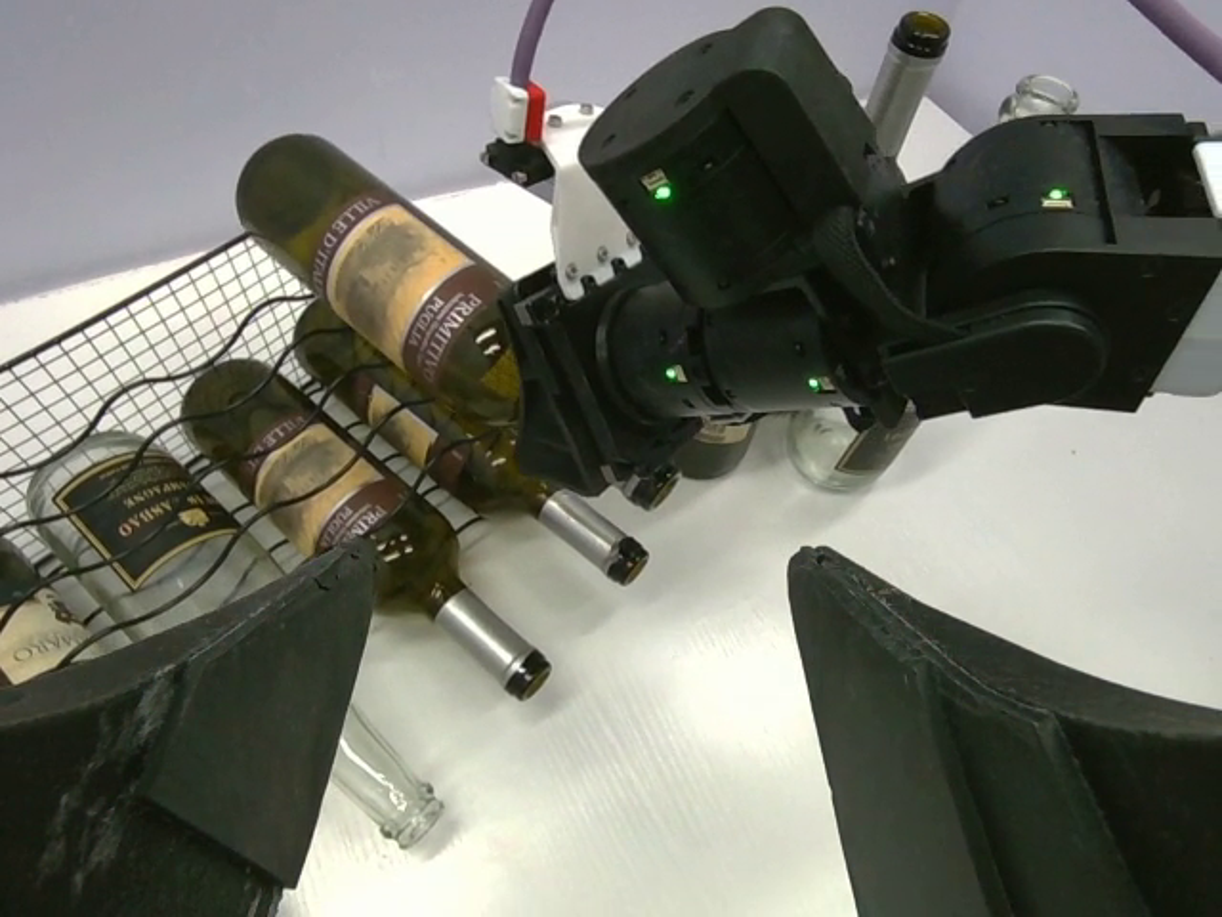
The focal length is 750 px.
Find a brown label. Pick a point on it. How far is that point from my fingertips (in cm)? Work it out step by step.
Where the fingertips would meet: at (583, 562), depth ≈ 14.9 cm
Brown label: at (142, 514), depth ≈ 40.9 cm
Ahead = object depth - fingertip depth = 40.9 - 14.9 = 26.0 cm
Right of the fingertips ≈ -25.5 cm
Down from the fingertips ≈ 0.7 cm
Straight-line distance = √(ahead² + right² + down²) = √(26.0² + (-25.5)² + 0.7²) = 36.4 cm
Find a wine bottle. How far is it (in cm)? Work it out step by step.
Position in the image: (392, 272)
Opposite edges: (351, 326), (435, 222)
Size in the image = √((435 - 351)² + (326 - 222)²) = 134 px
Actual size ≈ 7.2 cm
Distance from the camera = focal length × actual size / size in the image = 750 × 7.2 / 134 = 40.3 cm
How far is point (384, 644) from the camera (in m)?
0.474
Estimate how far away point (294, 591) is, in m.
0.115
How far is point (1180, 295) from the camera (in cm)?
18.7
